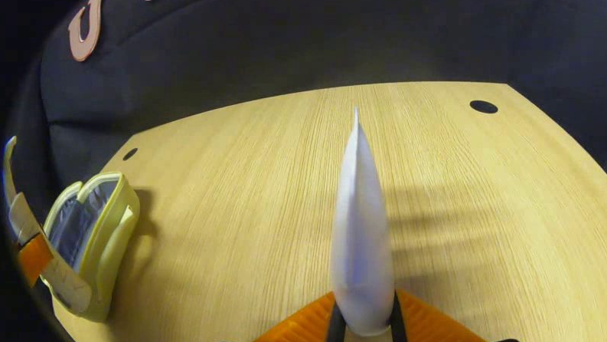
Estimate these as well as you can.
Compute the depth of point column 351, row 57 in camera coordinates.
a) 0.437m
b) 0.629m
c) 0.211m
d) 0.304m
a
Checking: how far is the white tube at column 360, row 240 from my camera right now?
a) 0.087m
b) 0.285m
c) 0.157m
a
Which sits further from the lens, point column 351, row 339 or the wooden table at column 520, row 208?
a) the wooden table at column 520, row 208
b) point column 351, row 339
a
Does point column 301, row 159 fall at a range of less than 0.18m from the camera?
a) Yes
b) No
b
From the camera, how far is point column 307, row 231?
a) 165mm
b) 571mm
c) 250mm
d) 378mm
c
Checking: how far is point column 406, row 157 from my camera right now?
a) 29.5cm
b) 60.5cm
a
